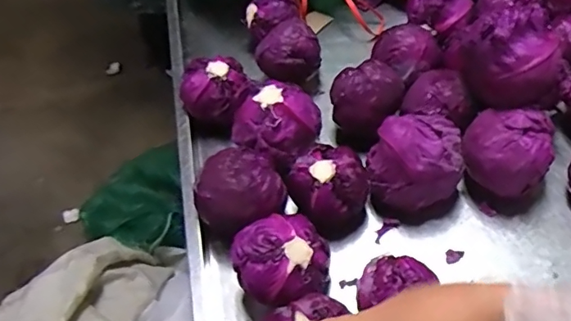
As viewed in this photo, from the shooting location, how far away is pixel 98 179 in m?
1.89

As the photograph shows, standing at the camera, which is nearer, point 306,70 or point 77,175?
point 306,70

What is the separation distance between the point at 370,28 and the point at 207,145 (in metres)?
0.37

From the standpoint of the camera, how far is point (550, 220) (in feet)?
2.33

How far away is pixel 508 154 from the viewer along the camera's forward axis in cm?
66.6

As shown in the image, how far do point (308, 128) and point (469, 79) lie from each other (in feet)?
0.78

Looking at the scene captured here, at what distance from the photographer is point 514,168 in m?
0.67

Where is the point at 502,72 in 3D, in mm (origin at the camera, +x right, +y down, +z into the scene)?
(287, -116, 675)

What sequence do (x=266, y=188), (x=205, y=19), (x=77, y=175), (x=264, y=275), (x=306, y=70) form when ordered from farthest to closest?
(x=77, y=175) > (x=205, y=19) > (x=306, y=70) > (x=266, y=188) > (x=264, y=275)

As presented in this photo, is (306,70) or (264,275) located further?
(306,70)

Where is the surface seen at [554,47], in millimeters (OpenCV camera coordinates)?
(347, -146, 657)

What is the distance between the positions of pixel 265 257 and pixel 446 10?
513mm

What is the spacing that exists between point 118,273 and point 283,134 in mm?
757

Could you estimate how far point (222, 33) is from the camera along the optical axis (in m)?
1.04

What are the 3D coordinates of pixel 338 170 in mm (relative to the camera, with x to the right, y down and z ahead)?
(71, 14, 688)

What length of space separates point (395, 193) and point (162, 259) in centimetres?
93.8

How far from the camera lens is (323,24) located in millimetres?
1002

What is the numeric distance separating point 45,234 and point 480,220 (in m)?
1.56

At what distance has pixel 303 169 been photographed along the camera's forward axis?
27.85 inches

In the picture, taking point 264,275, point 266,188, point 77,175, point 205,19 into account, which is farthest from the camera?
point 77,175

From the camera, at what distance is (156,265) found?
1425 millimetres

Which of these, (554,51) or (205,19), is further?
(205,19)

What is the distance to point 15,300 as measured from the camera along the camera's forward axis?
133.4cm
